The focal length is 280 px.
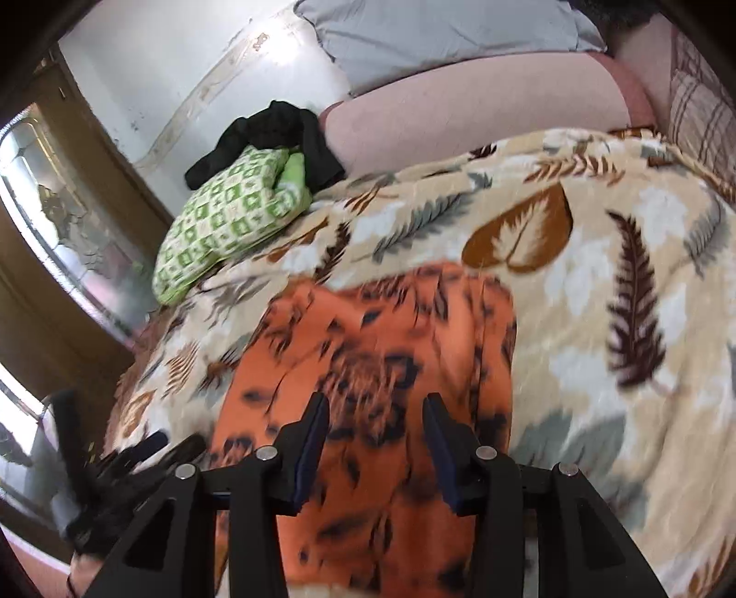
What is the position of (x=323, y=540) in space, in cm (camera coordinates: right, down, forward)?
(-2.6, 11.3, 11.4)

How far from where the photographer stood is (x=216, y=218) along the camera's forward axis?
496mm

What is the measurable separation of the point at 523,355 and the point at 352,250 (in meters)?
0.285

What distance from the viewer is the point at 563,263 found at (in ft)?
0.743

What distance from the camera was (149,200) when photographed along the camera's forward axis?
0.863 meters

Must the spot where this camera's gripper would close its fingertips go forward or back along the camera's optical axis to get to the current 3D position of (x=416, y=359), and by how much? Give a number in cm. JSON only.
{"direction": "forward", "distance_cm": 4.2}

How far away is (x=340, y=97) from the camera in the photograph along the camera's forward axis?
611 millimetres

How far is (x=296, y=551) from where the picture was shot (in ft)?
0.374

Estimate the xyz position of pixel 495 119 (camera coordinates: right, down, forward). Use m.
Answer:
(0.214, -0.357, 0.364)

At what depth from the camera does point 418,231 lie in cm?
35.7

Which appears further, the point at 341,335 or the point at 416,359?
the point at 341,335

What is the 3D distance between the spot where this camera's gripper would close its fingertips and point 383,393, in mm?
35

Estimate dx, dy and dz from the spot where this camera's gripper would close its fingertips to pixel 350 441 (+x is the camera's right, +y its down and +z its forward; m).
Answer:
(-0.014, 0.031, 0.021)

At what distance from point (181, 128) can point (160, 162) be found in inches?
9.60

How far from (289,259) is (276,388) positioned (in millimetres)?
290

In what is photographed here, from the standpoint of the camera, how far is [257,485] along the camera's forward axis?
63mm

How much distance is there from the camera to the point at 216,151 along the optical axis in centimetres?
52.4

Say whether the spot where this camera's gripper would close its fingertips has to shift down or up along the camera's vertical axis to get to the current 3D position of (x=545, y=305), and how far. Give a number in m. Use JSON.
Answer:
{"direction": "up", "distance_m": 0.052}

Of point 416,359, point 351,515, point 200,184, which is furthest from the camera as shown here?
point 200,184

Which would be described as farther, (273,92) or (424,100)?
(273,92)

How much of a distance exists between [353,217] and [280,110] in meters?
0.355

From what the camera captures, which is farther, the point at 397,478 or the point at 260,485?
the point at 397,478

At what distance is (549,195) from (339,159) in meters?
0.405

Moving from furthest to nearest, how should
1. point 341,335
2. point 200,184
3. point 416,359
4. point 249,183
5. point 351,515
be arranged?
point 200,184 → point 249,183 → point 341,335 → point 416,359 → point 351,515

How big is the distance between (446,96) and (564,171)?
25.3 cm

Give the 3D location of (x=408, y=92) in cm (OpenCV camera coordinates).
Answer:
(6.7, -44.7, 40.7)

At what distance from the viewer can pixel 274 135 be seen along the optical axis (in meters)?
0.518
